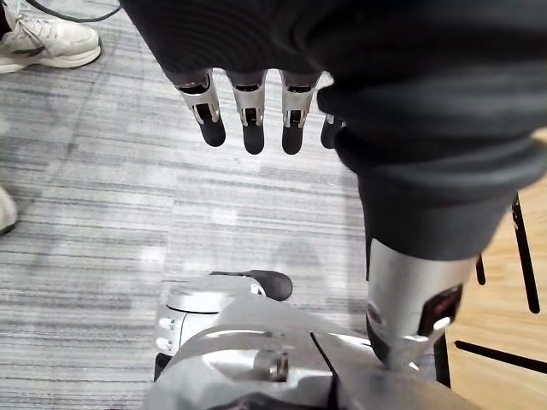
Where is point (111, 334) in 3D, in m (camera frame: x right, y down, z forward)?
(-0.339, 0.244, 0.520)

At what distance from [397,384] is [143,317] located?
57.7 cm

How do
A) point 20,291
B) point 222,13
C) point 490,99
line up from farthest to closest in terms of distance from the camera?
1. point 20,291
2. point 222,13
3. point 490,99

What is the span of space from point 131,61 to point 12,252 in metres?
0.502

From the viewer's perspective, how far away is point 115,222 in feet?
1.832

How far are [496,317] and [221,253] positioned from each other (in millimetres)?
549

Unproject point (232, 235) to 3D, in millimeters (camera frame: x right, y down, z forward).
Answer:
(-110, 52, 596)

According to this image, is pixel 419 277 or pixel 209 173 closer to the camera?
pixel 419 277

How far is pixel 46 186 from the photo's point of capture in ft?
1.788

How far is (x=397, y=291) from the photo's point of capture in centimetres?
7.0

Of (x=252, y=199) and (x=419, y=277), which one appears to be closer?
(x=419, y=277)

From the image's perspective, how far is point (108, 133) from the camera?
59.5 cm

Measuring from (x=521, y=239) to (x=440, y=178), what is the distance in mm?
536

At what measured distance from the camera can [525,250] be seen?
1.395 ft

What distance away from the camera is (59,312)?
1.669ft

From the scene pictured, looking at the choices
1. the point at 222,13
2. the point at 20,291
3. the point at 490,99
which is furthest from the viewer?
the point at 20,291

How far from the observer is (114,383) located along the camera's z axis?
1.659 ft

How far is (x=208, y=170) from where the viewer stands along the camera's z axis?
0.618m

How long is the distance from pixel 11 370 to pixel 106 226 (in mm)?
308

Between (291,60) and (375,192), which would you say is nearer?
(375,192)

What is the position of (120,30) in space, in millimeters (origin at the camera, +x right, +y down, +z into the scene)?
(-406, -464, 656)

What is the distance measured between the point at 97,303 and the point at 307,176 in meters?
0.541

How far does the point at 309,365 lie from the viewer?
9.5 cm
